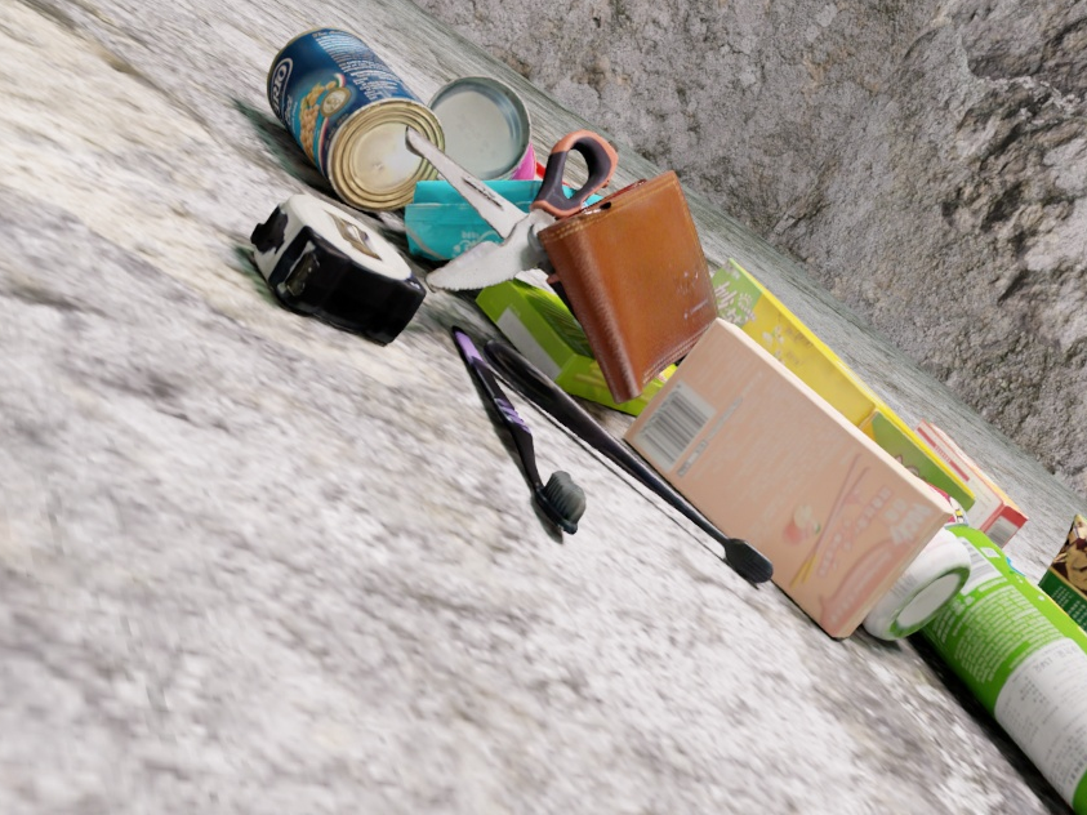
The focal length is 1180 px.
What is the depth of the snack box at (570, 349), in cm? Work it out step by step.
Edges: (478, 293), (651, 399)
Real size ≈ 12.3 cm
Size in the image = √((651 − 478)² + (399 − 293)²) = 203 px
Depth = focal length × real size ÷ size in the image = 1180 × 12.3 ÷ 203 = 71.5 cm
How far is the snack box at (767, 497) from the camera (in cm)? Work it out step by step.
Edges: (667, 381), (901, 574)
Real size ≈ 15.6 cm
Size in the image = √((901 − 667)² + (574 − 381)²) = 303 px
Depth = focal length × real size ÷ size in the image = 1180 × 15.6 ÷ 303 = 60.8 cm
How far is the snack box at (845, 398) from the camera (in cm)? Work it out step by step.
Edges: (713, 276), (972, 503)
Real size ≈ 25.5 cm
Size in the image = √((972 − 713)² + (503 − 276)²) = 344 px
Depth = focal length × real size ÷ size in the image = 1180 × 25.5 ÷ 344 = 87.5 cm
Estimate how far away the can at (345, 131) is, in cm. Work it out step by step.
Edges: (280, 49), (413, 193)
Real size ≈ 12.0 cm
Size in the image = √((413 − 280)² + (193 − 49)²) = 196 px
Depth = focal length × real size ÷ size in the image = 1180 × 12.0 ÷ 196 = 72.2 cm
